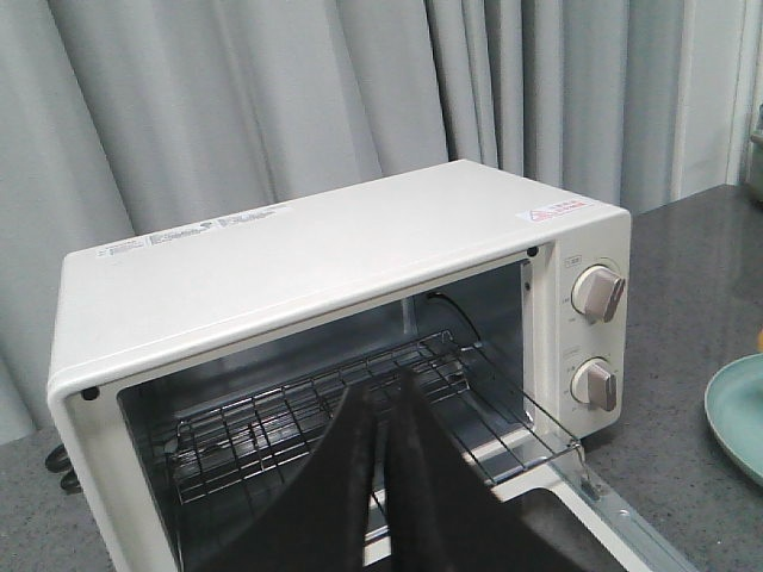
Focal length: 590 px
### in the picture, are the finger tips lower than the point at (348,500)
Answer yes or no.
No.

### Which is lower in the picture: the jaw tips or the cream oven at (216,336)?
The jaw tips.

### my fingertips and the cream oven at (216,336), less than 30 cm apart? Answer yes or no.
Yes.

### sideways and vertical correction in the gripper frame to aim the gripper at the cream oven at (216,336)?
8.1 cm left, 6.7 cm down.

